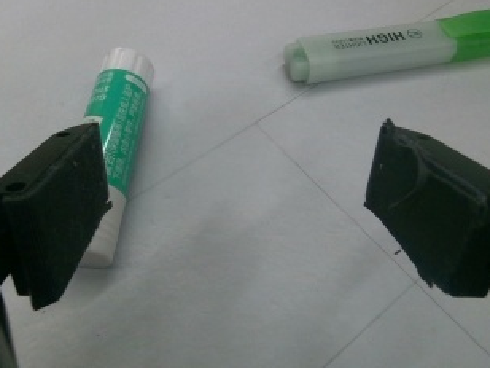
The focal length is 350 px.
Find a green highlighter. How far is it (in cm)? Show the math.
Location: (489, 32)
Edge pixels: (405, 26), (411, 67)
Span in pixels = √((411 − 405)² + (67 − 26)²) = 41 px
Actual span ≈ 2.1 cm
Depth = focal length × actual span / span in pixels = 350 × 2.1 / 41 = 17.9 cm
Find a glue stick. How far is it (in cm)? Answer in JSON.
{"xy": [116, 102], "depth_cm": 14.3}
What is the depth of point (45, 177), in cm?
7.3
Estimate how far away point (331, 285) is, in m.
0.126
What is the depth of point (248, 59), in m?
0.186
